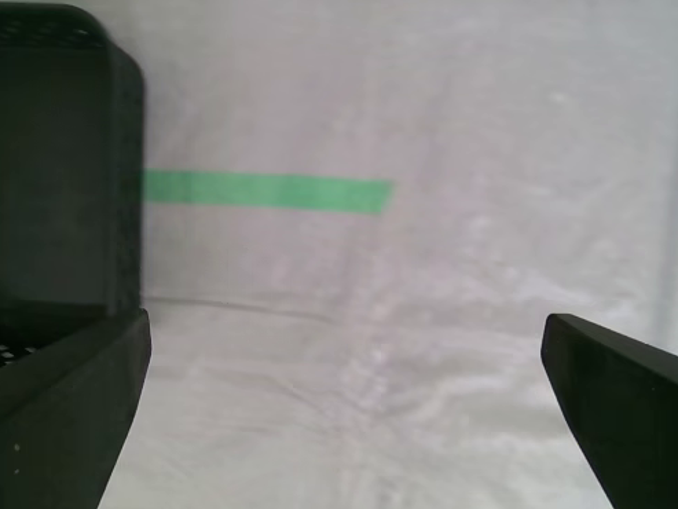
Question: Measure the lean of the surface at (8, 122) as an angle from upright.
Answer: 89 deg.

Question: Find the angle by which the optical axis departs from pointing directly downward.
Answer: 7 deg.

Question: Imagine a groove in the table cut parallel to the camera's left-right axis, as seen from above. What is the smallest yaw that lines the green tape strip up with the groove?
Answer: 4 deg.

